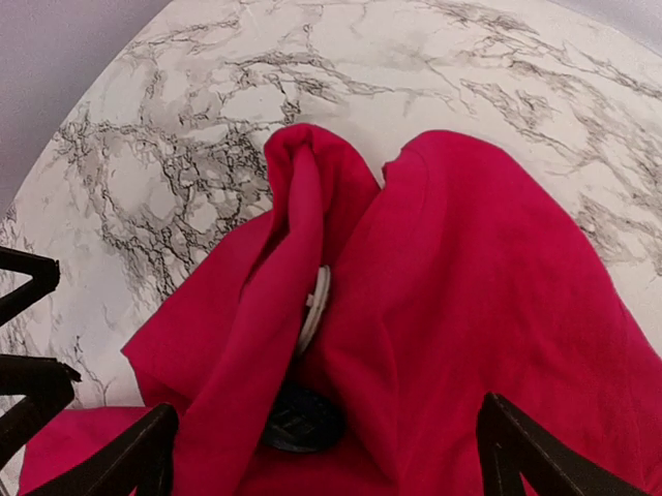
depth of pixel (227, 252)
A. 366 mm
B. 203 mm
B. 203 mm
Say the depth of pixel (421, 292).
A. 90 mm
B. 33 mm
C. 148 mm
D. 55 mm
C. 148 mm
Please tell me the depth of pixel (55, 39) as seen from the camera.
A. 116 mm
B. 164 mm
C. 329 mm
D. 232 mm
C. 329 mm
From where the camera sits, does pixel (481, 258) lie nearer than pixel (58, 200)?
A. No
B. Yes
B. Yes
What is the depth value of pixel (606, 300)?
A. 66 mm
B. 143 mm
B. 143 mm
Camera-to-pixel (412, 399) range?
A. 74 mm
B. 19 mm
C. 148 mm
D. 37 mm
C. 148 mm
How far is pixel (481, 258) from pixel (421, 292)?
A. 38 mm
B. 60 mm
C. 150 mm
D. 95 mm
A. 38 mm
